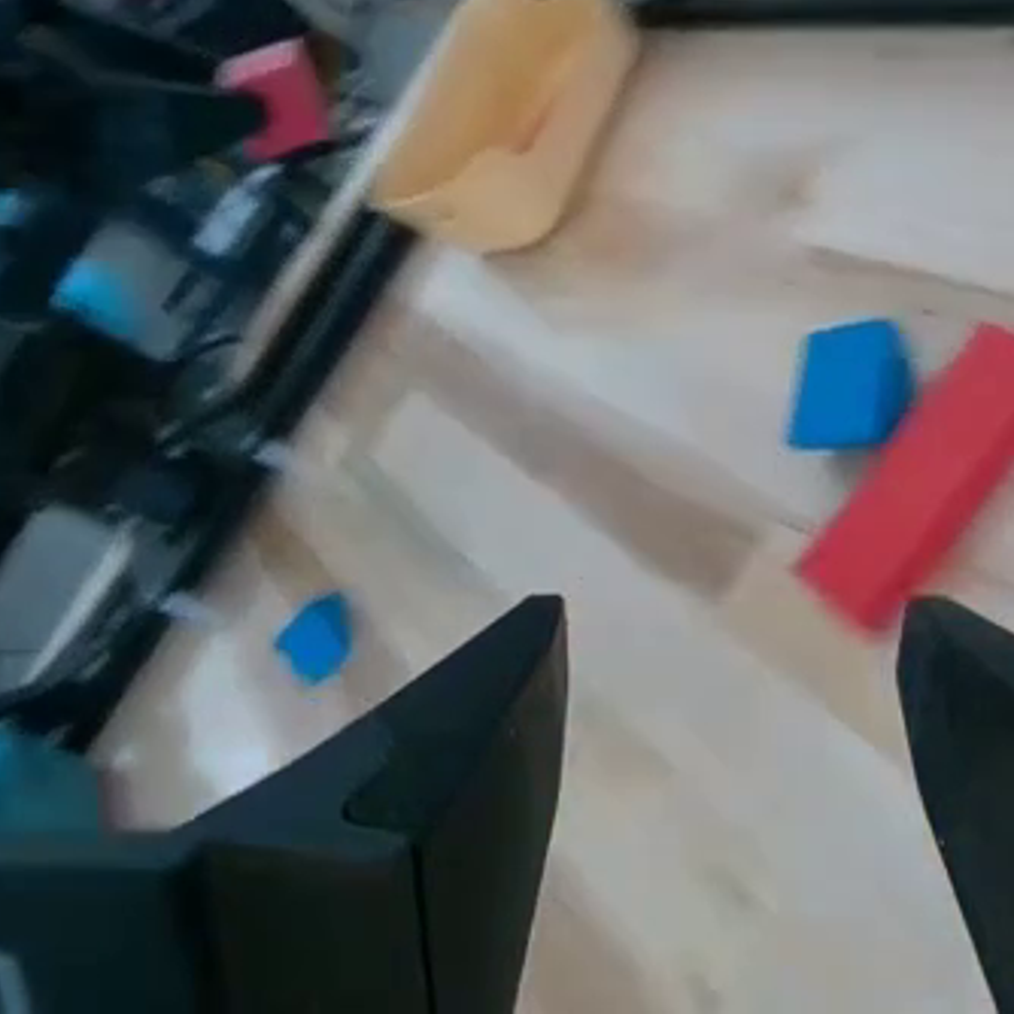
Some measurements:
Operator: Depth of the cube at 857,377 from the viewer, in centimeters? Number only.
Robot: 29.1
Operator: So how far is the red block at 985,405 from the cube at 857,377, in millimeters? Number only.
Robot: 40
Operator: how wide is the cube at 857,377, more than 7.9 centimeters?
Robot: nope
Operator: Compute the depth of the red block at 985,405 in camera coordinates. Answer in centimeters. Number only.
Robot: 26.5
